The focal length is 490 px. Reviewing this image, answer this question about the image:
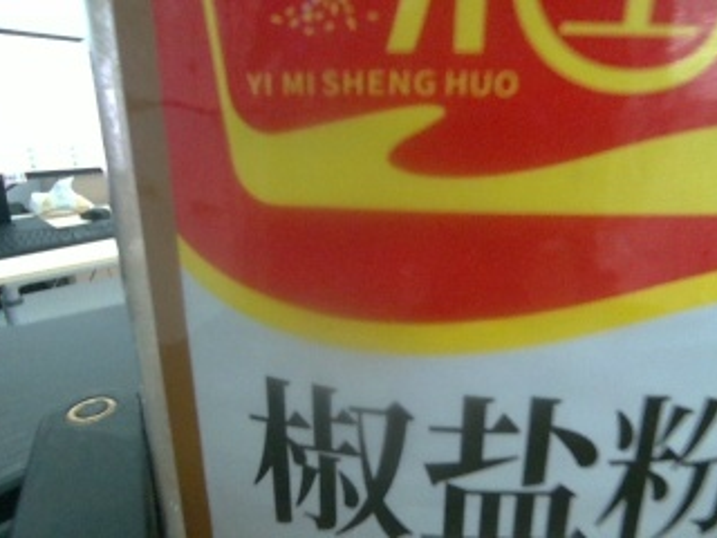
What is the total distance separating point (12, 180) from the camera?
1297 mm

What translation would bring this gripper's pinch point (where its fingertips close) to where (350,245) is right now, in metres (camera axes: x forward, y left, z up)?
(-0.065, 0.017, 0.010)

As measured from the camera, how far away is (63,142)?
53.44 inches

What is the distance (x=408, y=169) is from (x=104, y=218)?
1640 mm

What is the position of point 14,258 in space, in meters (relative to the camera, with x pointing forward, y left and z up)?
(1.161, 0.789, 0.023)

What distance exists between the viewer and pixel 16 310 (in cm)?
144.8

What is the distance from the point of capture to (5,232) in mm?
1315

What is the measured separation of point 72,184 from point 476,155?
1.84m

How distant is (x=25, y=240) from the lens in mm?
1247

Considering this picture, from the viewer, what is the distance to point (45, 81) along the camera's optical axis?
1302 mm

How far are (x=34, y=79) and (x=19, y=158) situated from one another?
0.20 m

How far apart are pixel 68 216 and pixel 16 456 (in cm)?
153.0

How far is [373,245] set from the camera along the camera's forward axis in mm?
47

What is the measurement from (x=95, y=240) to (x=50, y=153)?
27.6 centimetres

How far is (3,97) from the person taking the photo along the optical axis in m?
1.25

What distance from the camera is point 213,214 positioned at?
0.05m

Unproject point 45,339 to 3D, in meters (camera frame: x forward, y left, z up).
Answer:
(0.278, 0.172, -0.039)

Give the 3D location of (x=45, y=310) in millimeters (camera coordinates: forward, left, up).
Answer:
(1496, 927, -124)

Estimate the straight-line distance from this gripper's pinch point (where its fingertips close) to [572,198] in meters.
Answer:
0.07
